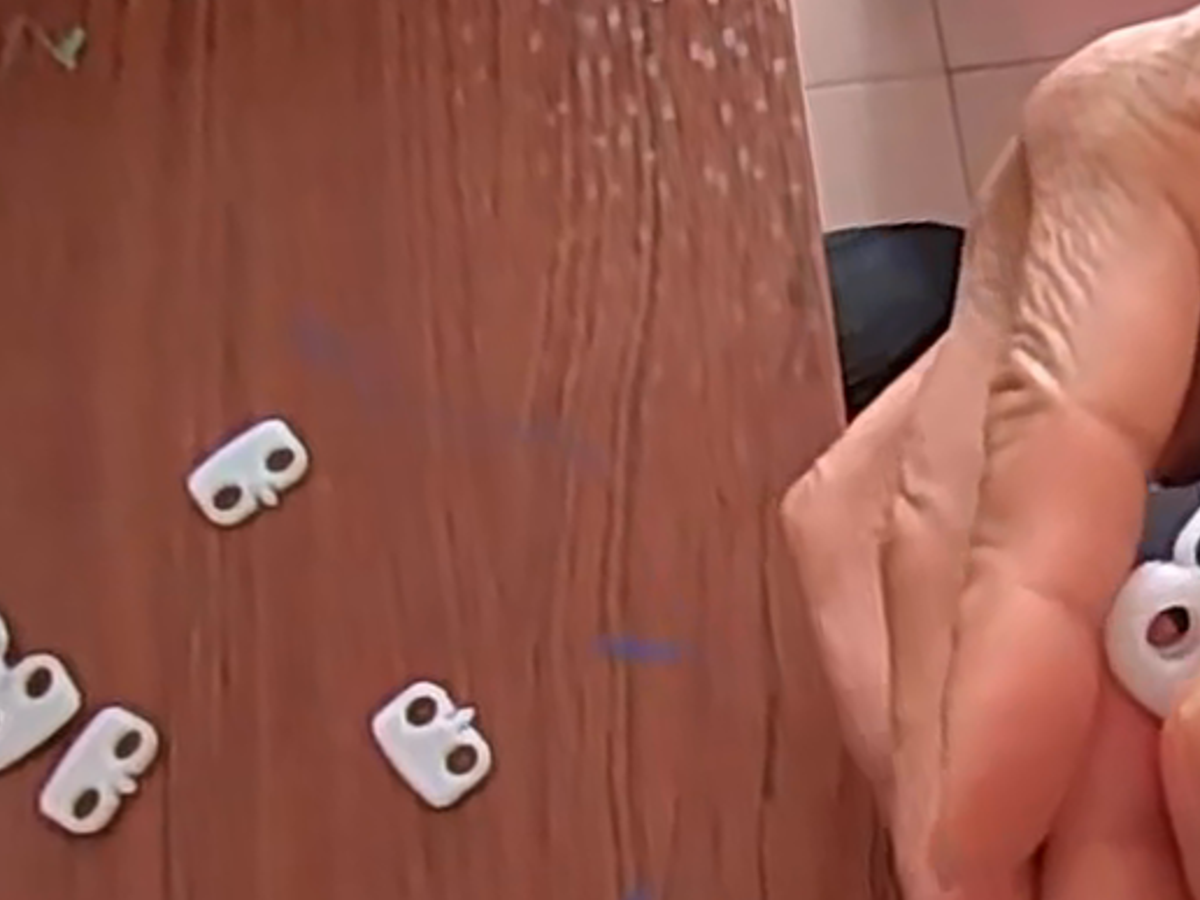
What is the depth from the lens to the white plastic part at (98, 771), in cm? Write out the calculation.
Edges: (139, 715), (61, 830)
Actual size across the line of sight ~ 2.1 cm
Size in pixels = sqrt((139 - 61)**2 + (830 - 715)**2) = 139 px
Focal length ~ 1760 px
Depth = focal length * actual size / size in pixels = 1760 * 2.1 / 139 = 26.6 cm
